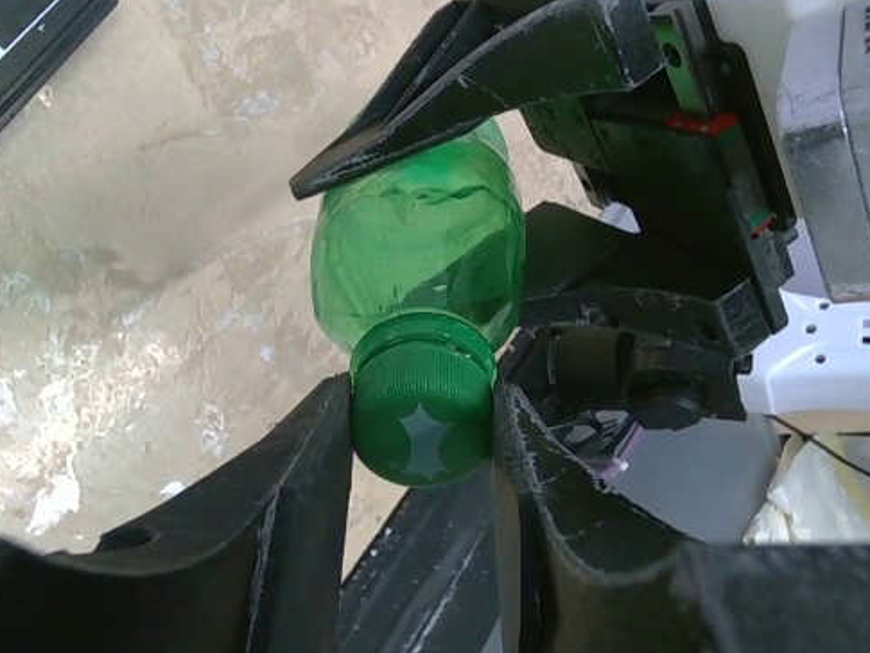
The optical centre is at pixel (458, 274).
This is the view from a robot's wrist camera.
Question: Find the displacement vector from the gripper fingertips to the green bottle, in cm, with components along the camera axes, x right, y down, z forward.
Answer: (-0.1, -3.3, 2.8)

